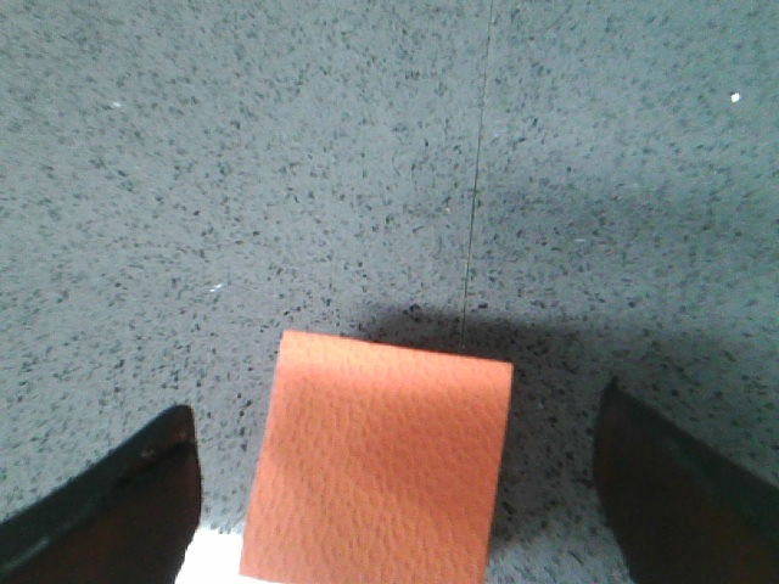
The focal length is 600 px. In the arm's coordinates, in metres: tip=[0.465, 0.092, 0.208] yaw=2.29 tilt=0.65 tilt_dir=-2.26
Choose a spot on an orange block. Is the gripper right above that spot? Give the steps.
Orange block: at (377, 479)
Where the gripper would land: (417, 444)
Gap right in the image ≈ -0.010 m
Gap up in the image ≈ -0.008 m
Image right, in the arm's axes = (cos(yaw), sin(yaw)) = (cos(2.29), sin(2.29)) = (-0.659, 0.752)
Image up, in the arm's axes = (-sin(yaw), cos(yaw)) = (-0.752, -0.659)
Move = gap right × image right + gap up × image up = -0.010 × (-0.659, 0.752) + (-0.008) × (-0.752, -0.659) = (0.013, -0.002) m
Goal = tip + move = (0.465, 0.092) + (0.013, -0.002) = (0.478, 0.090) m
Length of the move = √(0.013² + (-0.002)²) = 0.013 m
Lined up (within 0.02 m)? 0.013 < 0.02, so yes
